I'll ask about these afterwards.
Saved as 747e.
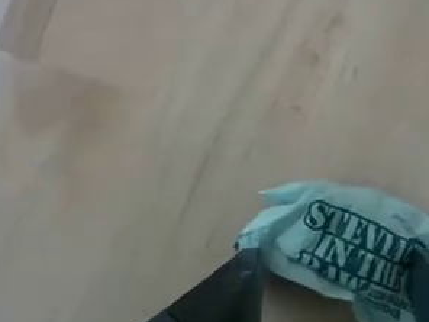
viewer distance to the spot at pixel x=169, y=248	110 mm
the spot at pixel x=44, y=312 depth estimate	114 mm
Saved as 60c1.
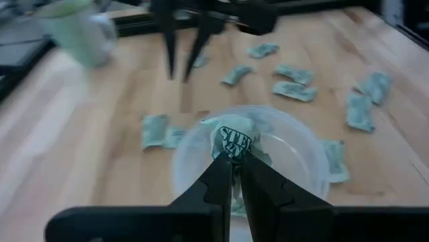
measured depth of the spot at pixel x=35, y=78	420 mm
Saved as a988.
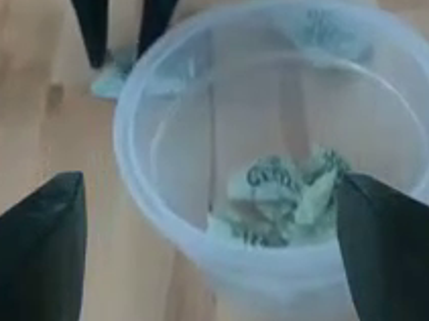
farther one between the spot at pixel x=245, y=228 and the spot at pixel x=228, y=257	the spot at pixel x=245, y=228
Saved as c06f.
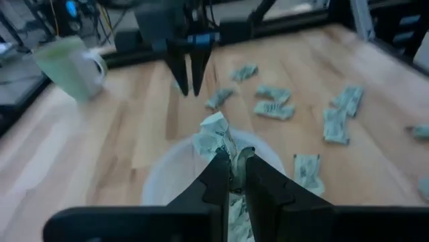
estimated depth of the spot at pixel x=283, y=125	305 mm
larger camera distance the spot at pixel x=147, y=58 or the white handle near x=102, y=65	the spot at pixel x=147, y=58
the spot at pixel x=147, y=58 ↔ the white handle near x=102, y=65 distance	127 mm
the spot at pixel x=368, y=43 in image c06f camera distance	428 mm
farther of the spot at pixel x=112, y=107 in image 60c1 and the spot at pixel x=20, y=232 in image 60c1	the spot at pixel x=112, y=107 in image 60c1
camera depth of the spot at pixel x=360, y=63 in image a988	236 mm
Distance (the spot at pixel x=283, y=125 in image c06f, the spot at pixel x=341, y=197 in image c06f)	118 mm
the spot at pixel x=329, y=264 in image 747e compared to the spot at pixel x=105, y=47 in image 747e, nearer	the spot at pixel x=329, y=264 in image 747e
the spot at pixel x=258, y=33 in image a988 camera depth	242 mm
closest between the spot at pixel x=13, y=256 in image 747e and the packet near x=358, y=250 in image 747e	the packet near x=358, y=250 in image 747e
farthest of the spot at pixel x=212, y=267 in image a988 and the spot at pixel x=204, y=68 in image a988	the spot at pixel x=204, y=68 in image a988
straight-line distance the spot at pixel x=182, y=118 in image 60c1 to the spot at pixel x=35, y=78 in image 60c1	337 mm
